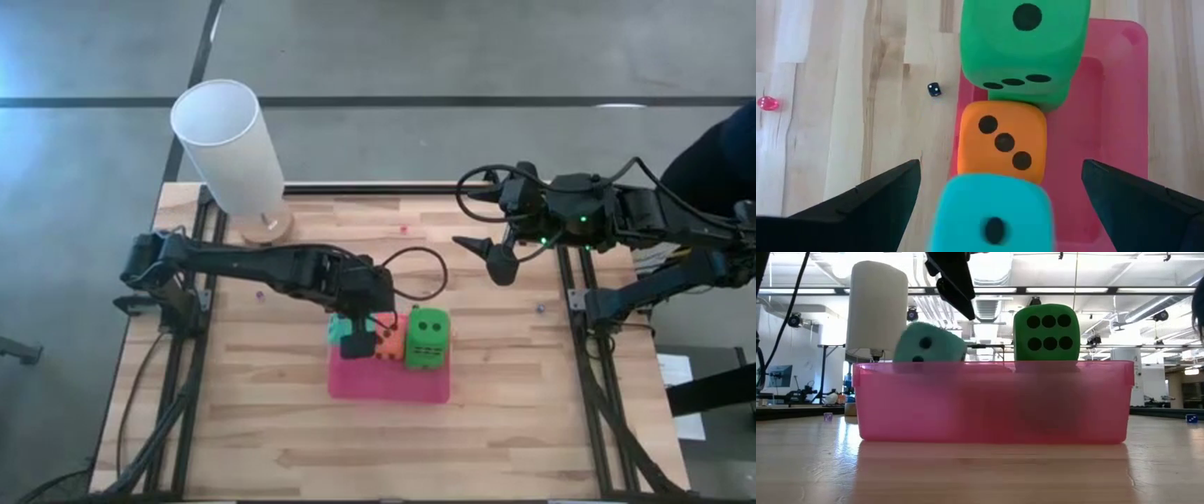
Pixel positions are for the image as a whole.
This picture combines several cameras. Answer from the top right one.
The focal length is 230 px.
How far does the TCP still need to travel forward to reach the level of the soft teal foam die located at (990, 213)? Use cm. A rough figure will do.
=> Approximately 2 cm.
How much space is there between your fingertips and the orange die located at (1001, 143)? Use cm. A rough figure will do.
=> 9 cm, roughly.
